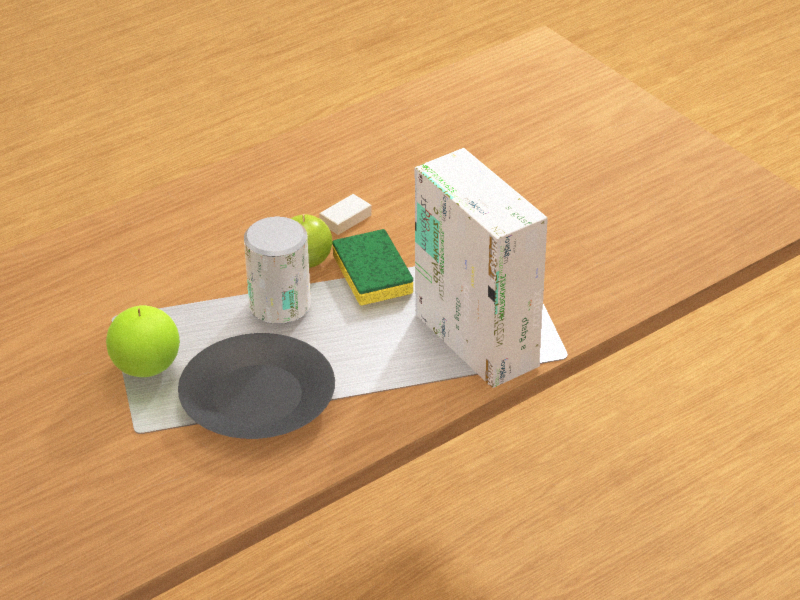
[INFO] distance camera to the block at (x=346, y=214): 7.7 ft
[INFO] the plate at (x=256, y=385)–the block at (x=346, y=214) distance: 1.1 ft
[INFO] the point at (x=240, y=307) camera depth: 7.4 ft
[INFO] range to the plate at (x=256, y=385): 7.0 ft
